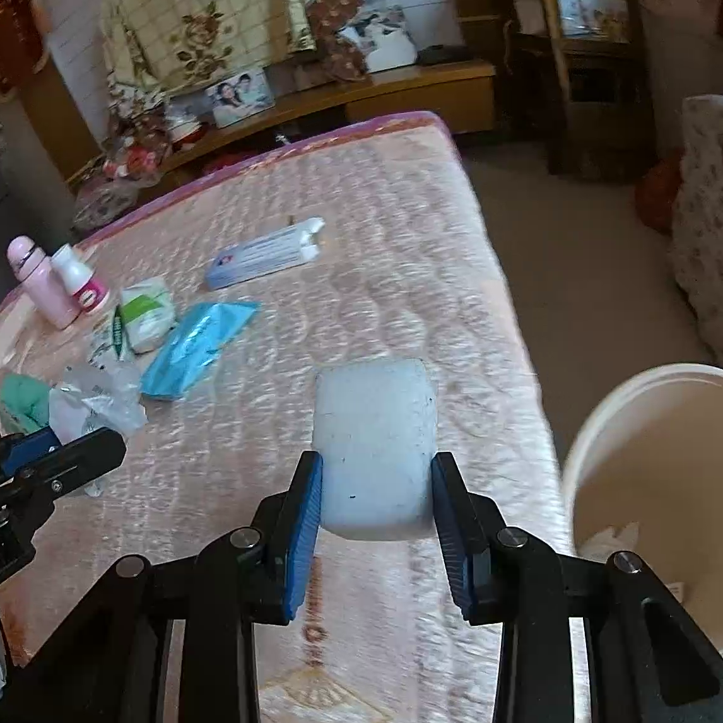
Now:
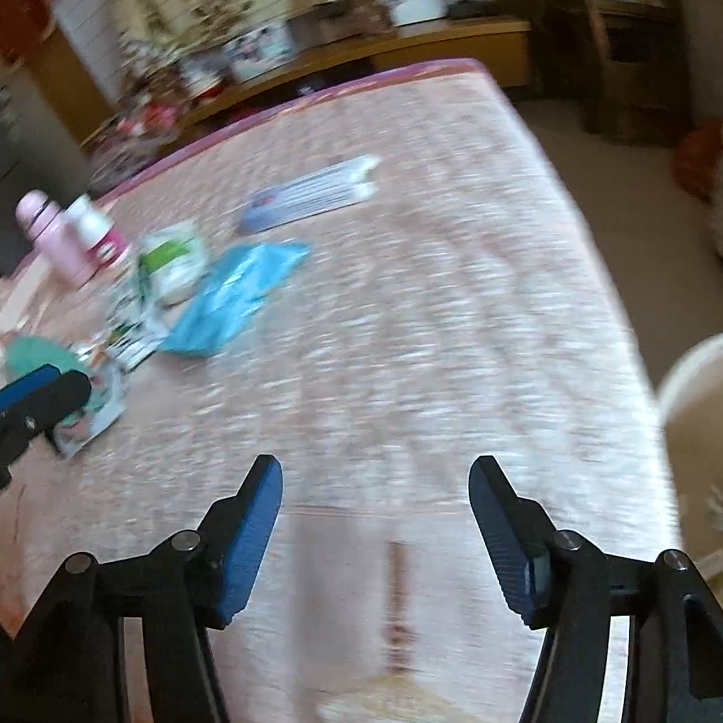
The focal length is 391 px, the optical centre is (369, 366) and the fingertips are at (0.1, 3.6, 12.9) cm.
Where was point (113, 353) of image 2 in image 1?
[93, 394]
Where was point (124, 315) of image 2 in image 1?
[102, 360]
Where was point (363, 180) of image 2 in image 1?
[311, 242]
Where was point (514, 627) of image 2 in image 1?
[414, 631]
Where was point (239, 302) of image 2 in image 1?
[199, 353]
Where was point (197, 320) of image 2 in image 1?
[163, 368]
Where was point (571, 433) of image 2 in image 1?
[469, 467]
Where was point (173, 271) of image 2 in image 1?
[145, 323]
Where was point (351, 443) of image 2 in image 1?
[281, 474]
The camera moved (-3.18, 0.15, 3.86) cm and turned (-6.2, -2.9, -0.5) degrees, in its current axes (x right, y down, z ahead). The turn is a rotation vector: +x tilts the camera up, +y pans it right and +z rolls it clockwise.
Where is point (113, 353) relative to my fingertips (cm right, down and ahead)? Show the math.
Match in image 1: (93, 394)
Lens distortion: too large to triangulate
Depth ~ 26.4 cm
Right of the camera ~ -20.4 cm
Down from the camera ~ -1.0 cm
From the fingertips = (right, down, depth) - fingertips = (-20.4, -1.0, 26.4) - (0.1, 3.6, 12.9) = (-20.5, -4.6, 13.5) cm
Would closing now pinch that exact spot? no
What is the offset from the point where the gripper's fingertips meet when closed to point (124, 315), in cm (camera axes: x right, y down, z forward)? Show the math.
Match in image 1: (102, 360)
Lens distortion: too large to triangulate
Depth ~ 26.9 cm
Right of the camera ~ -19.8 cm
Down from the camera ~ -4.1 cm
From the fingertips = (right, down, depth) - fingertips = (-19.8, -4.1, 26.9) - (0.1, 3.6, 12.9) = (-19.9, -7.7, 14.0) cm
Would closing now pinch that exact spot? no
